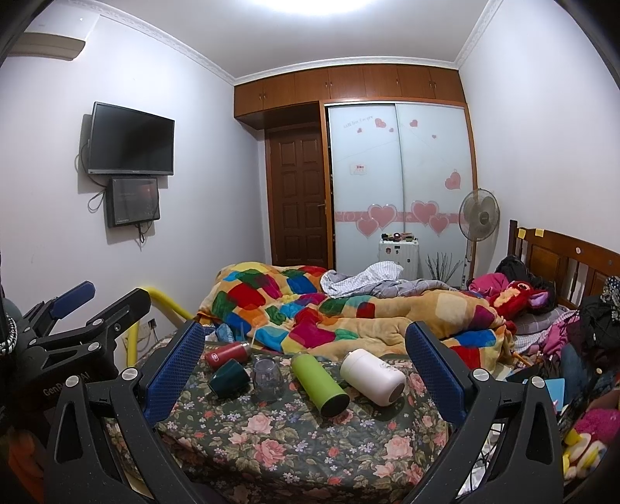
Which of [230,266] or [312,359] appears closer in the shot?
[312,359]

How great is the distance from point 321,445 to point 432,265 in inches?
85.87

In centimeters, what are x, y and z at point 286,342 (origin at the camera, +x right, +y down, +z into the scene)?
(-5.4, 30.3, 80.1)

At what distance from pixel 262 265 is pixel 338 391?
1008mm

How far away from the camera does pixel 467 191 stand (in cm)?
186.6

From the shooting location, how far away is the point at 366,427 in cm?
36.0

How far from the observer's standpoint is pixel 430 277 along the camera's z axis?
2.121 metres

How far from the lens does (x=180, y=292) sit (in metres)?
1.685

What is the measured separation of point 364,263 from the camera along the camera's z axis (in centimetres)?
233.8

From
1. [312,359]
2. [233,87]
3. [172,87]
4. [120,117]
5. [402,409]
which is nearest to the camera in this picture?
[402,409]

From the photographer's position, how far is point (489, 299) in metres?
0.912

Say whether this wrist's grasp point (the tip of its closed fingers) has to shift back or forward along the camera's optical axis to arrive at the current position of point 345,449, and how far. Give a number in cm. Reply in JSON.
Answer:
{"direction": "forward", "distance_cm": 18.7}

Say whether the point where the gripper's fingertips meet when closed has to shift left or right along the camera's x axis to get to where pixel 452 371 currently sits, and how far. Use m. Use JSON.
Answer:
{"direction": "right", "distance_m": 0.058}

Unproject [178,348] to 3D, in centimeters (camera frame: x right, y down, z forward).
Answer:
(-5.3, 4.0, 8.8)

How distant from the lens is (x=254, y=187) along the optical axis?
2.925 m

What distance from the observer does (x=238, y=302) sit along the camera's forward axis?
99.2 cm

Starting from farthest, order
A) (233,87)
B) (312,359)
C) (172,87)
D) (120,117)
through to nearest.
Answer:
(233,87), (172,87), (120,117), (312,359)

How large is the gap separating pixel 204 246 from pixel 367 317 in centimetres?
159.1

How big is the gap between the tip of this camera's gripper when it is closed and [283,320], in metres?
0.930

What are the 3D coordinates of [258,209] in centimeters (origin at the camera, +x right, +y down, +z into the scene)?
(-57.0, -60.3, 305.6)

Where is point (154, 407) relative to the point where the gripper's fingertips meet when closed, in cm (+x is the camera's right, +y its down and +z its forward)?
(-5.7, 2.0, -6.5)

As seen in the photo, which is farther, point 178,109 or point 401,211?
point 401,211

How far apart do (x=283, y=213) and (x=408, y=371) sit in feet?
9.030

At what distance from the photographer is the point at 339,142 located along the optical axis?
215.5 centimetres

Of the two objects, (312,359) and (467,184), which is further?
(467,184)

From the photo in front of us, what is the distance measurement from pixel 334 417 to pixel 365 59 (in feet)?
9.039

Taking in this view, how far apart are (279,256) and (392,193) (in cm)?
171.7
